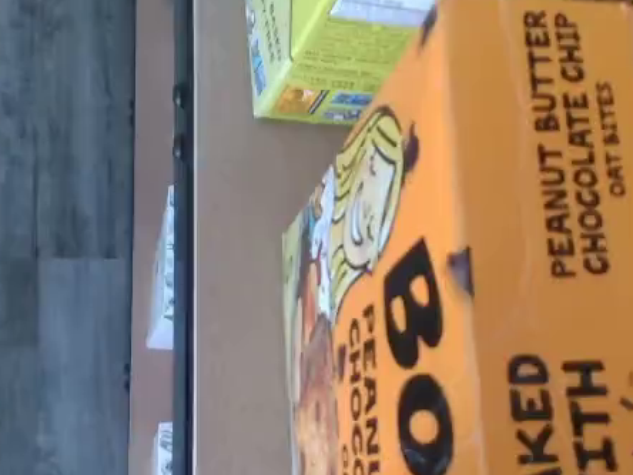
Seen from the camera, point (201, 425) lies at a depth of 10.4 inches.
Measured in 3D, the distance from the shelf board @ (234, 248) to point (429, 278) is 5.7 inches.
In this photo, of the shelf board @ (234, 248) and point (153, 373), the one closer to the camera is the shelf board @ (234, 248).
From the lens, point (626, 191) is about 5.5 inches away.
